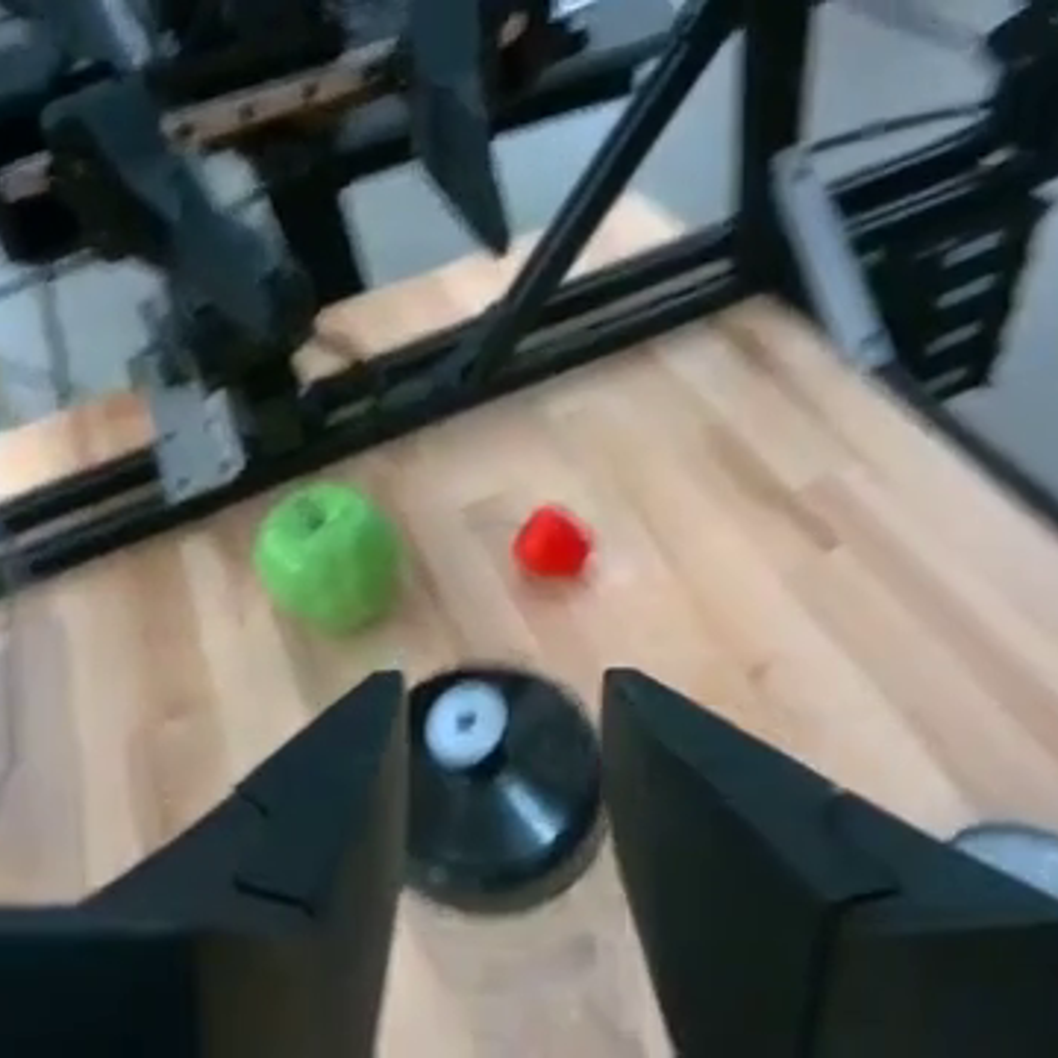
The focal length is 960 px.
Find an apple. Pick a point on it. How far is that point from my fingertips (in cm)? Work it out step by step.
Where the fingertips would meet: at (511, 704), depth ≈ 11.0 cm
Apple: at (327, 553), depth ≈ 50.9 cm
Forward = object depth - fingertip depth = 50.9 - 11.0 = 39.9 cm
Right of the fingertips ≈ -6.1 cm
Down from the fingertips ≈ -1.0 cm
Total distance = √(forward² + right² + down²) = √(39.9² + (-6.1)² + (-1.0)²) = 40.4 cm
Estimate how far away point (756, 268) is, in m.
0.665
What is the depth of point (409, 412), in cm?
64.7
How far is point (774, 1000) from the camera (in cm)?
6.7
